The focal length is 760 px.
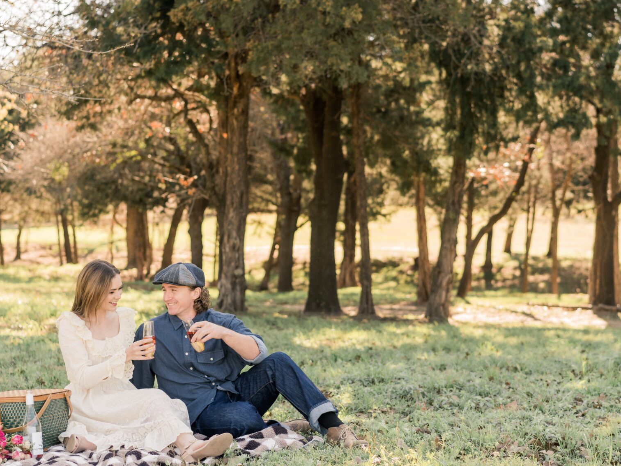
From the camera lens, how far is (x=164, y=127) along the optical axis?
2020 cm

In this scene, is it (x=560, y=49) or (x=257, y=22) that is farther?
(x=560, y=49)

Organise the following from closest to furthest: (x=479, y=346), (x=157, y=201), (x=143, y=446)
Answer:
1. (x=143, y=446)
2. (x=479, y=346)
3. (x=157, y=201)

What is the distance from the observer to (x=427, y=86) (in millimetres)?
18624

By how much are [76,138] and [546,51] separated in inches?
565

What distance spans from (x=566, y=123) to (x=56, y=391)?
13992 millimetres

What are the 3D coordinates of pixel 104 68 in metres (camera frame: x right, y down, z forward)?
(-3.86, -3.07, 14.08)

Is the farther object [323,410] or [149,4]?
[149,4]

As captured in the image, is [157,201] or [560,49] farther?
[157,201]

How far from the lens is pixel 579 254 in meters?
42.4

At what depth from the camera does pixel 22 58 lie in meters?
12.4

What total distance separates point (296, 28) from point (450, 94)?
15.3ft

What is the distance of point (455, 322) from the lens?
57.2 feet

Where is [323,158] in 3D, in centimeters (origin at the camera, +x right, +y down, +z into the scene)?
(28, -171, 1719)

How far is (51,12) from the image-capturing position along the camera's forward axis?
11.5m

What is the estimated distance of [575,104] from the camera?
1669cm

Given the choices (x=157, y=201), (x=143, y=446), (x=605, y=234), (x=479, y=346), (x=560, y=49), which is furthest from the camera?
(x=157, y=201)

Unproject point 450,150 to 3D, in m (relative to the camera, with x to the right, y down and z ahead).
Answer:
(3.11, -1.83, 16.77)

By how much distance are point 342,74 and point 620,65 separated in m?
7.07

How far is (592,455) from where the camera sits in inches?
223

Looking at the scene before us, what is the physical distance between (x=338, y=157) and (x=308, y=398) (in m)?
11.7

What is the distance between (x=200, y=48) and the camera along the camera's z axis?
46.1 feet

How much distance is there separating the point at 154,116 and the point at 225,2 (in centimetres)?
863
